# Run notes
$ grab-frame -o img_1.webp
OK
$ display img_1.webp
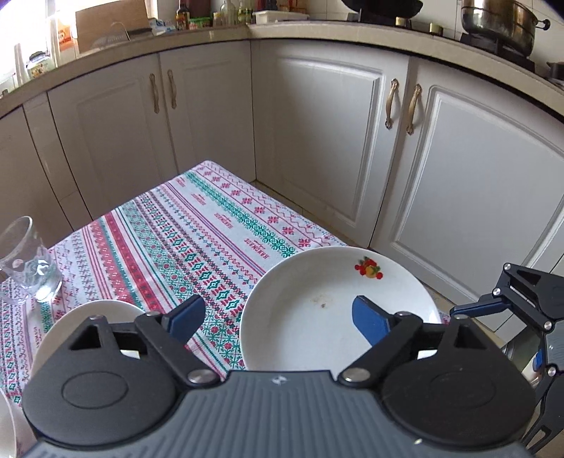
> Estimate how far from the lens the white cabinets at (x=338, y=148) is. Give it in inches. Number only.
31.9
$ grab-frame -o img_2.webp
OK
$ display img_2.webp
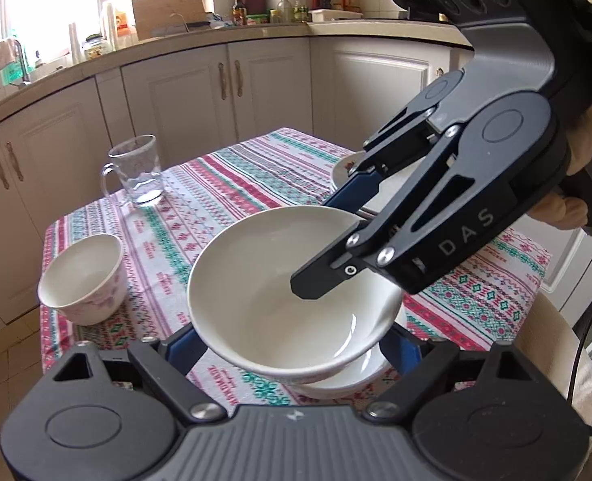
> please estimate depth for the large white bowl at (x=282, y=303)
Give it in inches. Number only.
6.7
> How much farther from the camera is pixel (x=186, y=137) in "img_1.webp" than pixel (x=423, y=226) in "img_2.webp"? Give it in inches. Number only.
31.7
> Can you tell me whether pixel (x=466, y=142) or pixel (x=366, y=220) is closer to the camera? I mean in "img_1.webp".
pixel (x=466, y=142)
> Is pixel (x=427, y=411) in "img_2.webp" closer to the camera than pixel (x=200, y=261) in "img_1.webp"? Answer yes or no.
Yes.
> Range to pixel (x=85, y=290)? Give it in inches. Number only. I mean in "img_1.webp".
10.4
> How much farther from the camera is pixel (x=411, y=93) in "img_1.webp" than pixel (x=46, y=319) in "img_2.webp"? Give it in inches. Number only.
10.9
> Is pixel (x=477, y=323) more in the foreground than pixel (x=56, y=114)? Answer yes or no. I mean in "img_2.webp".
Yes.
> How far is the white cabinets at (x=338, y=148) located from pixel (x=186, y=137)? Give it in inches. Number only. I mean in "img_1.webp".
21.6
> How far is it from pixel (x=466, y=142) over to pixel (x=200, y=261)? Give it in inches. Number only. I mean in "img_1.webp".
25.1
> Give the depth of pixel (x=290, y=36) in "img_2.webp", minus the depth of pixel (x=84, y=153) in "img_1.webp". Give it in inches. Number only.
13.4
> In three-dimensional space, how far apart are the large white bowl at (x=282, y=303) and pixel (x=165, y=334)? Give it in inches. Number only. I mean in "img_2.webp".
5.9
